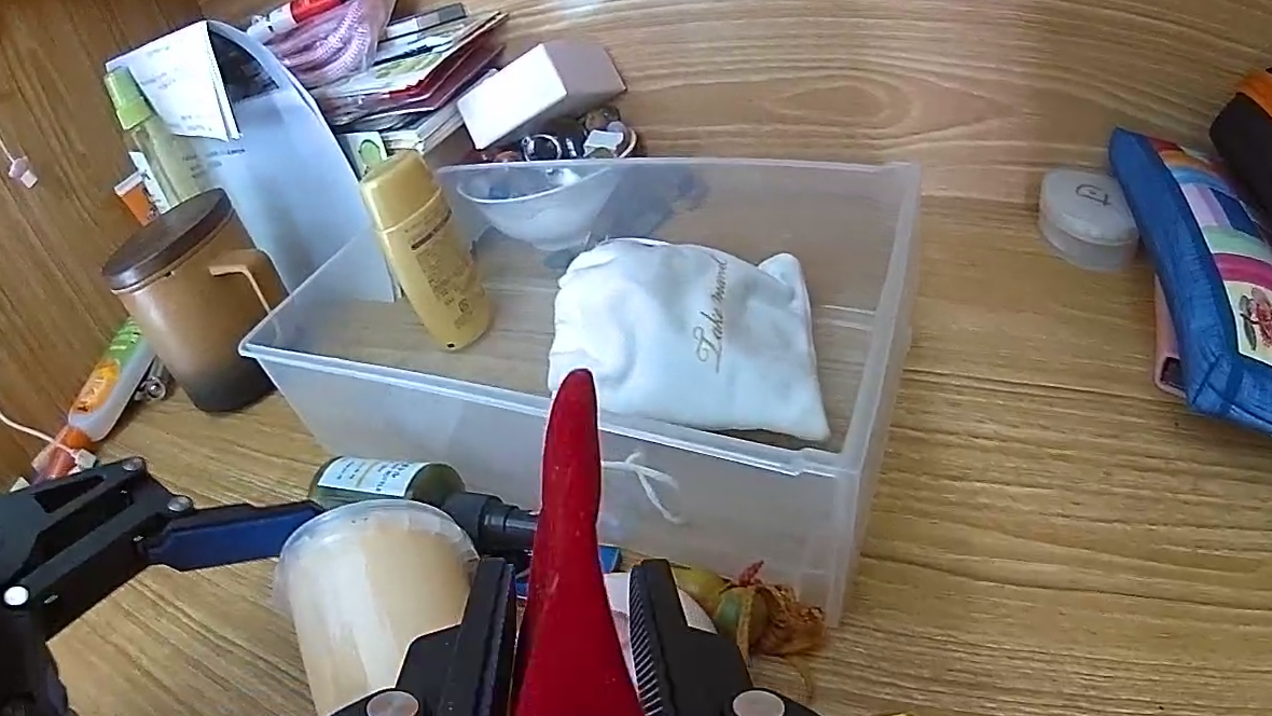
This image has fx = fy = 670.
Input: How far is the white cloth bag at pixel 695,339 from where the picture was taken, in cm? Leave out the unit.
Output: 22.7
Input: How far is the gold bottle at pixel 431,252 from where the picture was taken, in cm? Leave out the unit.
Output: 31.3
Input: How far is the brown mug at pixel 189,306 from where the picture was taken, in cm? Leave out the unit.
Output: 31.9
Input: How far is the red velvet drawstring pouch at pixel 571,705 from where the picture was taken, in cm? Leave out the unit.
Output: 8.1
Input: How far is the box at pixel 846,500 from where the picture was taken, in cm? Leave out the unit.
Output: 14.5
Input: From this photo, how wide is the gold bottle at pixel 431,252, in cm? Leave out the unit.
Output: 3.8
